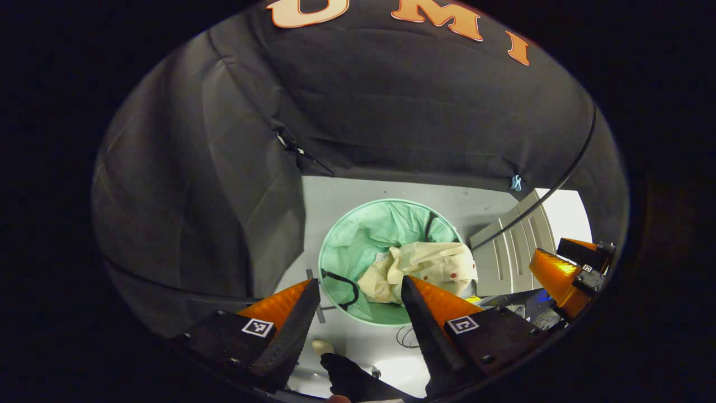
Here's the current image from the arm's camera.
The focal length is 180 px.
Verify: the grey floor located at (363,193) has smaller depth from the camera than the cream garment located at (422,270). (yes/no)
no
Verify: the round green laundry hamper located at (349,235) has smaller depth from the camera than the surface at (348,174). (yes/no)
yes
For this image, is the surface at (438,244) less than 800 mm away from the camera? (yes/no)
yes
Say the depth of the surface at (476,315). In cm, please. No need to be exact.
That's 7 cm.
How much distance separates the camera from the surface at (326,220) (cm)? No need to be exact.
Around 91 cm.
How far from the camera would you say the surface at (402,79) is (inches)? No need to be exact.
20 in.
